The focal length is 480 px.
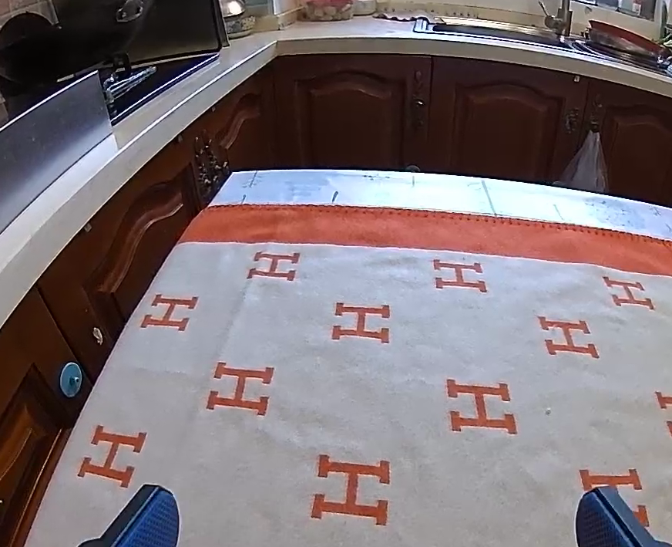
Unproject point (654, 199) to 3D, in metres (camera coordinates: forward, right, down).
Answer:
(1.069, 0.848, -0.239)

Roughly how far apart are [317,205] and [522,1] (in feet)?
4.204

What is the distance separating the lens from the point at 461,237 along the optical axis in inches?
19.37

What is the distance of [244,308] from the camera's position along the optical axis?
0.418 m

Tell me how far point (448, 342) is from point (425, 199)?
0.797ft

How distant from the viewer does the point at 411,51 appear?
3.256 feet

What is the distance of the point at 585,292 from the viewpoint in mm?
414

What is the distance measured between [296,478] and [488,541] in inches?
5.07

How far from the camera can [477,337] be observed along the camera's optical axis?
1.226ft

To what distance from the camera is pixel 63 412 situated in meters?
0.439

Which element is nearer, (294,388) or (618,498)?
(618,498)

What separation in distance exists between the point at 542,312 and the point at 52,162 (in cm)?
53.5

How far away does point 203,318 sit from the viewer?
0.413 m

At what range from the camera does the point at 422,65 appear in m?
1.008

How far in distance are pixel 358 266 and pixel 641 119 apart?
96.0 centimetres

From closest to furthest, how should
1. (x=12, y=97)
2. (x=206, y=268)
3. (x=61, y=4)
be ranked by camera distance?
(x=206, y=268), (x=12, y=97), (x=61, y=4)

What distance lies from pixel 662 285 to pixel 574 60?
740mm

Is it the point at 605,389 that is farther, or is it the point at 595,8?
the point at 595,8

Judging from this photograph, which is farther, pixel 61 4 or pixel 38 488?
pixel 61 4

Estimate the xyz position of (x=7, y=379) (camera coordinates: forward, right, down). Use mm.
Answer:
(359, -310, 82)

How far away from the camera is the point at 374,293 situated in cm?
42.4

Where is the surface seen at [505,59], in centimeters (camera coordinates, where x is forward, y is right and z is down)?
(96.1, 36.8, -50.3)

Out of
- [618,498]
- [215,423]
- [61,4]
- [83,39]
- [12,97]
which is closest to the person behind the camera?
[618,498]
